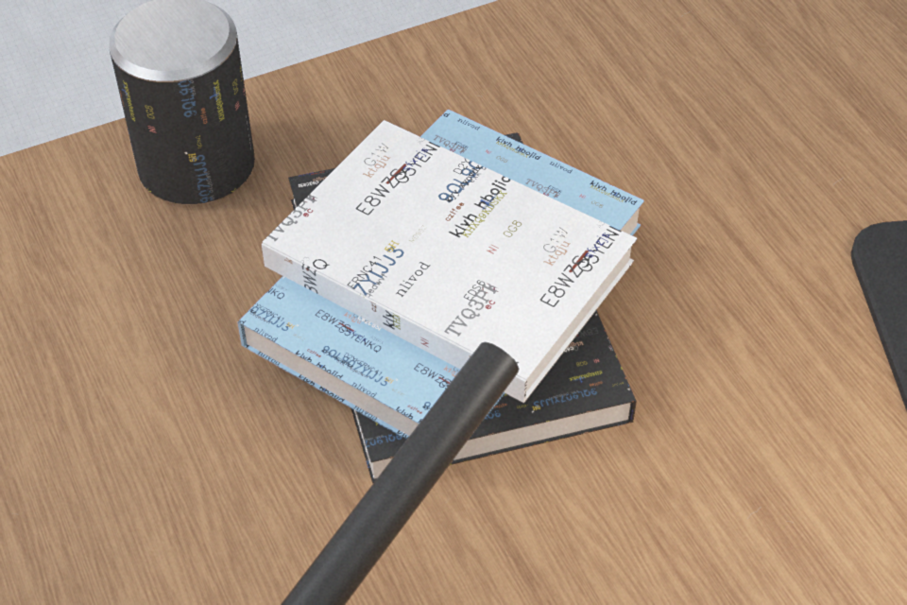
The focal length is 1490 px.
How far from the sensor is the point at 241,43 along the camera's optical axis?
6.934 ft

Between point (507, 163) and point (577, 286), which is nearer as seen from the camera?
point (577, 286)

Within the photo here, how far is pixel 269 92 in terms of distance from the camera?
3.264ft

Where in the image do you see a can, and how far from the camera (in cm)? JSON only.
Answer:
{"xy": [183, 99], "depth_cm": 85.7}

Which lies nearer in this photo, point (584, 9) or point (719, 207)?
point (719, 207)

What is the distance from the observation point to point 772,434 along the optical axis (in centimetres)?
81.8

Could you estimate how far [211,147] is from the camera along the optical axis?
892mm

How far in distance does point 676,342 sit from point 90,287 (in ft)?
1.137

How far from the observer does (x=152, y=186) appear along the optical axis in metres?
0.921

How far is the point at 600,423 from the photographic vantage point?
81.9cm

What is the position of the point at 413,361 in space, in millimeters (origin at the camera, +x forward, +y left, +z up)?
(797, 21, -32)

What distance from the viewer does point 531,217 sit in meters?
0.837

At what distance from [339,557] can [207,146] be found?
1.125 ft

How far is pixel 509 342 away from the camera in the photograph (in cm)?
78.0

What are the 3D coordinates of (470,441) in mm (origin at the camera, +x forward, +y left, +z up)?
(798, -9, -74)

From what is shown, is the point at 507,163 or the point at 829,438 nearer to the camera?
the point at 829,438

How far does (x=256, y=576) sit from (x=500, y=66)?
41.1 cm

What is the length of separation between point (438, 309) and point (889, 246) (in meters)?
0.288
